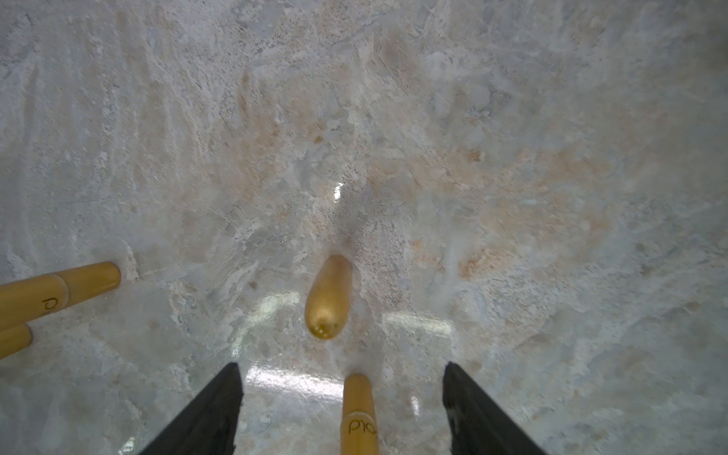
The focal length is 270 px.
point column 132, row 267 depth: 0.165 m
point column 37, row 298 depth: 0.119 m
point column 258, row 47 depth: 0.158 m
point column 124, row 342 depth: 0.168 m
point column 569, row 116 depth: 0.169 m
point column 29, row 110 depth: 0.154 m
